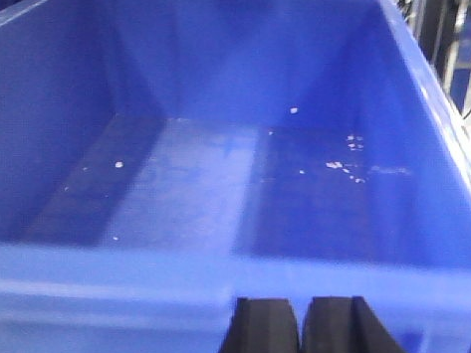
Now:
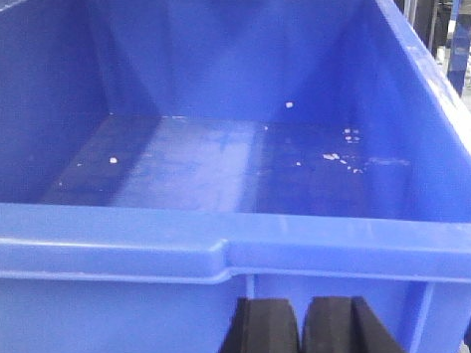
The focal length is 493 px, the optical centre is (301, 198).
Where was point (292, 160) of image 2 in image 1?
[295, 168]
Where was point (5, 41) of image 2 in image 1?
[15, 49]
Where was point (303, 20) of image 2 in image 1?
[310, 27]
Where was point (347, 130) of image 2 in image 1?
[350, 137]
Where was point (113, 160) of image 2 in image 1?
[118, 164]
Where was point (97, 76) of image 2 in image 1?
[103, 77]
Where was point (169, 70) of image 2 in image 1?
[176, 73]
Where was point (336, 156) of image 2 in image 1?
[338, 164]
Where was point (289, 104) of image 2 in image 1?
[293, 110]
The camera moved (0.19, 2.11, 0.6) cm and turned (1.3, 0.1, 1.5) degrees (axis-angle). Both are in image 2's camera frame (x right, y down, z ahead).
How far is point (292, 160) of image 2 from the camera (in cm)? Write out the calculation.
In image 1: (295, 168)
Lens distortion: small
Without the rotation = (295, 168) rotated by (-1.3, -0.1, -1.5) degrees = (294, 179)
Disparity in y = 179 − 160 = 19 px
Pixels from centre = 179 − 198 = -19 px
Depth = (focal length × move down − pixels from centre × move ahead) ÷ disparity = (493 × 2.11 − (-19) × 0.6) ÷ 19 = (1040.23 − (-11.4)) ÷ 19 = 1051.63 ÷ 19 = 55.3 cm
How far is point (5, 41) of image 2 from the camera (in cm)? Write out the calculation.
In image 1: (15, 49)
Lens distortion: small
Without the rotation = (15, 49) rotated by (-1.3, -0.1, -1.5) degrees = (12, 68)
Disparity in y = 68 − 41 = 27 px
Pixels from centre = 68 − 198 = -130 px
Depth = (focal length × move down − pixels from centre × move ahead) ÷ disparity = (493 × 2.11 − (-130) × 0.6) ÷ 27 = (1040.23 − (-78)) ÷ 27 = 1118.23 ÷ 27 = 41.4 cm
